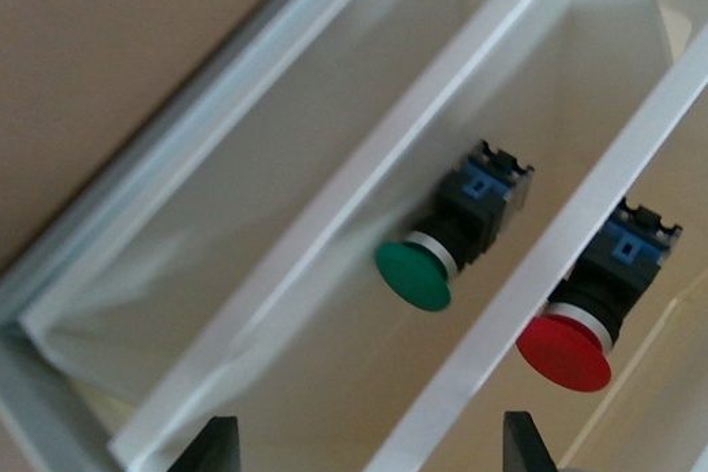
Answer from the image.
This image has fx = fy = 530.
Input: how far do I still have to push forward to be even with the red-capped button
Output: ~3.2 centimetres
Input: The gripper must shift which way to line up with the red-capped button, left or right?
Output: Right
